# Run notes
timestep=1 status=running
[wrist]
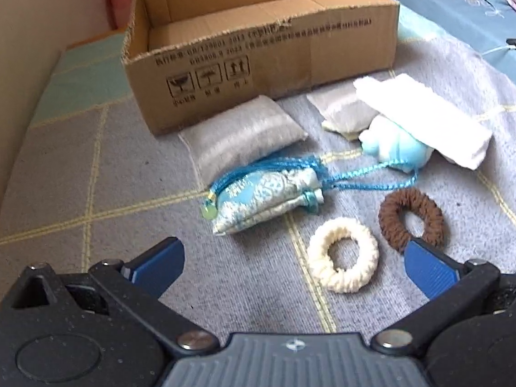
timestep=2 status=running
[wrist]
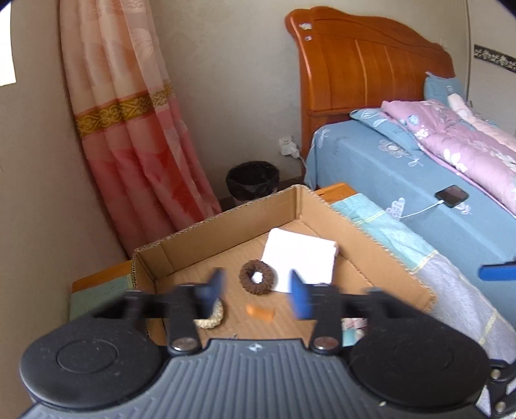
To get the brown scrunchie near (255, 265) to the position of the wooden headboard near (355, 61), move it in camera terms 0.522m right, 0.871m up and 0.696m forward.
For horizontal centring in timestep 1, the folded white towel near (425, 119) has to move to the left.
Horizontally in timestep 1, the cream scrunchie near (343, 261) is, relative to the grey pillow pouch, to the right.
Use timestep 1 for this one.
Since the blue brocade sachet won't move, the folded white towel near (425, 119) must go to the left in the image to meet it.
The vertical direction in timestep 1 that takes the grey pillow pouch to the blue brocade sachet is down.
